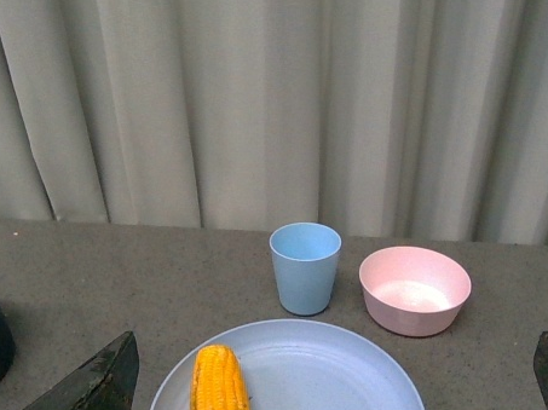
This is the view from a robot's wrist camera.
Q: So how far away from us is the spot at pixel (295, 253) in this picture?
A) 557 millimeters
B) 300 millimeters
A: A
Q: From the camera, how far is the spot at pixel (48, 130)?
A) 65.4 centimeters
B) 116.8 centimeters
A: A
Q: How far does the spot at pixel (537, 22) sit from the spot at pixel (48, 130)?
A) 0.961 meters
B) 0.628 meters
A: B
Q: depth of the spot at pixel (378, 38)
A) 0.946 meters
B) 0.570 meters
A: B
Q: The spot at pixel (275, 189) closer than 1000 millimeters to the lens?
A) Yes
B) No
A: A
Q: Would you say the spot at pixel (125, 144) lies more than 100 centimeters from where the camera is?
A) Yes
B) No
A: B
